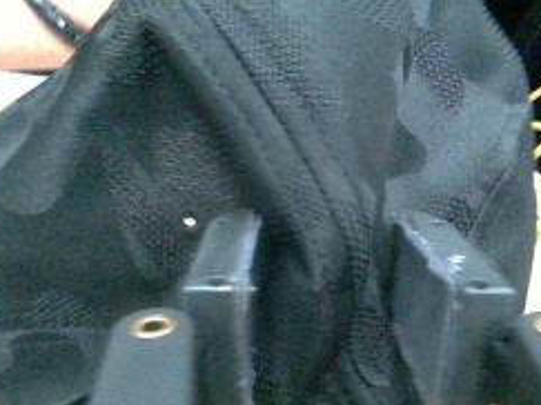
the fabric at <319, 230> camera distance (mm) ... 114
true distance the fabric at <319, 230> to the surface at <317, 330> (mm) ... 24
measured depth of the surface at <317, 330> (mm) ... 103
the surface at <479, 174> depth (mm) ... 124
